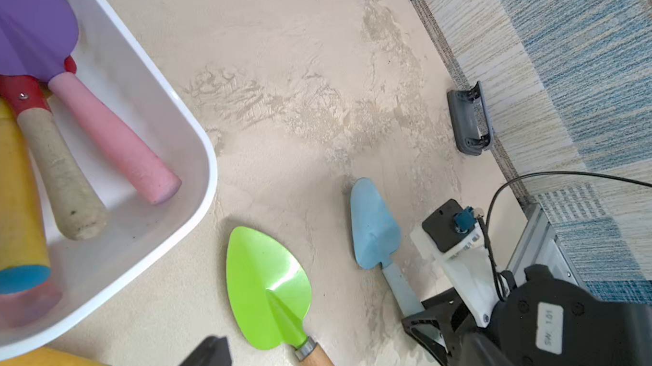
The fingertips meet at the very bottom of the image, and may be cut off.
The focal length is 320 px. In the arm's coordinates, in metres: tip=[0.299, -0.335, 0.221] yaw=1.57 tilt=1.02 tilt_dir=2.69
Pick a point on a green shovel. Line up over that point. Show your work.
Green shovel: at (267, 280)
Spot straight below the gripper: (196, 329)
Error right in the image: about 0.050 m
Error up in the image: about 0.037 m
Image right, in the arm's axes = (cos(yaw), sin(yaw)) = (cos(1.57), sin(1.57)) = (0.001, 1.000)
Image up, in the arm's axes = (-sin(yaw), cos(yaw)) = (-1.000, 0.001)
Move = error right * image right + error up * image up = 0.050 * (0.001, 1.000) + 0.037 * (-1.000, 0.001) = (-0.037, 0.050) m
New position = tip + move = (0.299, -0.335) + (-0.037, 0.050) = (0.262, -0.285) m
Length of the move = sqrt((-0.037)^2 + 0.050^2) = 0.062 m
Already lined up (within 0.02 m)? 0.062 >= 0.02, so no
